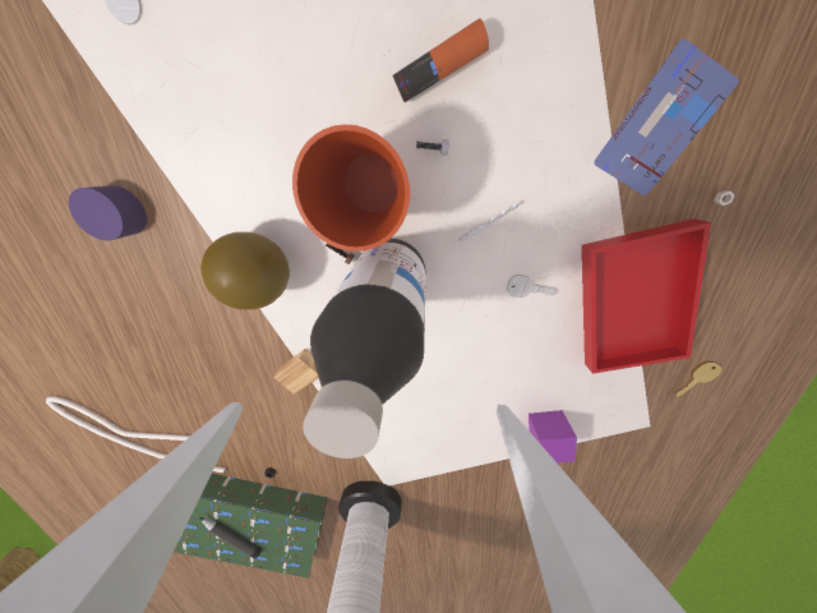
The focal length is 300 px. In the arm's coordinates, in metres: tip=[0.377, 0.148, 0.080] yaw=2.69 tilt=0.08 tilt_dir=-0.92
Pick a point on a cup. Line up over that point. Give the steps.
Cup: at (351, 188)
Where the gripper would land: (382, 355)
Gap right in the picture ~ -0.046 m
Gap up in the picture ~ 0.060 m
Picture right, in the arm's axes = (cos(yaw), sin(yaw)) = (cos(2.69), sin(2.69)) = (-0.900, 0.436)
Picture up, in the arm's axes = (-sin(yaw), cos(yaw)) = (-0.436, -0.900)
Move = gap right * picture right + gap up * picture up = -0.046 * (-0.900, 0.436) + 0.060 * (-0.436, -0.900) = (0.015, -0.074) m
Goal = tip + move = (0.377, 0.148) + (0.015, -0.074) = (0.392, 0.074) m
Length of the move = sqrt(0.015**2 + (-0.074)**2) = 0.076 m
Already lined up (within 0.02 m)? 0.076 >= 0.02, so no
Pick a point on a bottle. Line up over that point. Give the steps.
Bottle: at (367, 348)
Where the gripper would land: (382, 355)
Gap right in the picture ~ -0.007 m
Gap up in the picture ~ 0.005 m
Picture right, in the arm's axes = (cos(yaw), sin(yaw)) = (cos(2.69), sin(2.69)) = (-0.900, 0.436)
Picture up, in the arm's axes = (-sin(yaw), cos(yaw)) = (-0.436, -0.900)
Move = gap right * picture right + gap up * picture up = -0.007 * (-0.900, 0.436) + 0.005 * (-0.436, -0.900) = (0.004, -0.008) m
Goal = tip + move = (0.377, 0.148) + (0.004, -0.008) = (0.381, 0.140) m
Length of the move = sqrt(0.004**2 + (-0.008)**2) = 0.009 m
Already lined up (within 0.02 m)? 0.009 < 0.02, so yes
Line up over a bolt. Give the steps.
Bolt: at (342, 253)
Where the gripper would land: (382, 355)
Gap right in the picture ~ -0.056 m
Gap up in the picture ~ 0.004 m
Picture right, in the arm's axes = (cos(yaw), sin(yaw)) = (cos(2.69), sin(2.69)) = (-0.900, 0.436)
Picture up, in the arm's axes = (-sin(yaw), cos(yaw)) = (-0.436, -0.900)
Move = gap right * picture right + gap up * picture up = -0.056 * (-0.900, 0.436) + 0.004 * (-0.436, -0.900) = (0.049, -0.028) m
Goal = tip + move = (0.377, 0.148) + (0.049, -0.028) = (0.426, 0.120) m
Length of the move = sqrt(0.049**2 + (-0.028)**2) = 0.056 m
Already lined up (within 0.02 m)? 0.056 >= 0.02, so no
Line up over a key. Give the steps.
Key: at (526, 286)
Where the gripper would land: (382, 355)
Gap right in the picture ~ 0.116 m
Gap up in the picture ~ -0.022 m, after correcting for the viewing angle (in raw pixels, the point is above the landing spot)
Picture right, in the arm's axes = (cos(yaw), sin(yaw)) = (cos(2.69), sin(2.69)) = (-0.900, 0.436)
Picture up, in the arm's axes = (-sin(yaw), cos(yaw)) = (-0.436, -0.900)
Move = gap right * picture right + gap up * picture up = 0.116 * (-0.900, 0.436) + (-0.022) * (-0.436, -0.900) = (-0.095, 0.070) m
Goal = tip + move = (0.377, 0.148) + (-0.095, 0.070) = (0.282, 0.218) m
Length of the move = sqrt((-0.095)**2 + 0.070**2) = 0.118 m
Already lined up (within 0.02 m)? 0.118 >= 0.02, so no
